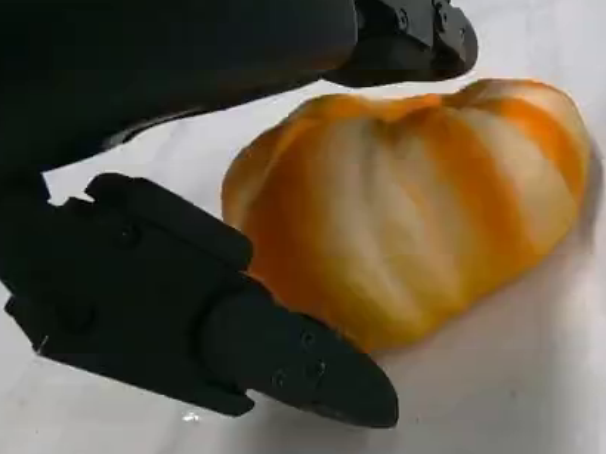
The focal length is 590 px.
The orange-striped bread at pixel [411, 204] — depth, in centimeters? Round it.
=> 14cm
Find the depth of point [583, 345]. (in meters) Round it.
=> 0.13m
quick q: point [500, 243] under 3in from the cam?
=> no
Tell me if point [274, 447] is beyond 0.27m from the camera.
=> no
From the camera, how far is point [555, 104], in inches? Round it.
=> 6in
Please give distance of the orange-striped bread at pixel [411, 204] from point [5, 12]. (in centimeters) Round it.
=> 10cm
